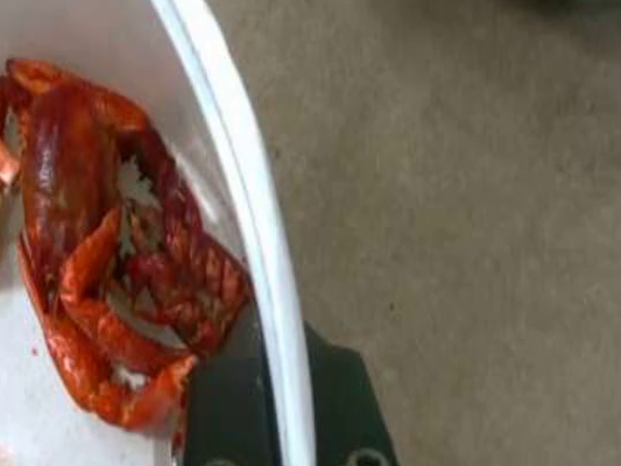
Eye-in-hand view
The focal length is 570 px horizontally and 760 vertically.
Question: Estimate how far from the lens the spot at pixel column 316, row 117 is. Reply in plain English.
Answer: That's 77.2 centimetres.

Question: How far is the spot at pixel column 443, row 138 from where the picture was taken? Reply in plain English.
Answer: About 71.4 centimetres from the camera.

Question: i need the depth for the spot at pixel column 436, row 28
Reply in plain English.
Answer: Looks like 73.0 centimetres.

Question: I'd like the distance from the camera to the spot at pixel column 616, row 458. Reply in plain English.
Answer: The depth is 63.9 centimetres.

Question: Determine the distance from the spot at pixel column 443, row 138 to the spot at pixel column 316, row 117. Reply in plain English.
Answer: About 16.2 centimetres, straight-line.

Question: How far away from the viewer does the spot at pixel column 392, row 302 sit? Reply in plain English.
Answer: The depth is 71.9 centimetres.

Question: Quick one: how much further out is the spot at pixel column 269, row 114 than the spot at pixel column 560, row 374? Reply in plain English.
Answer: by 13.3 centimetres

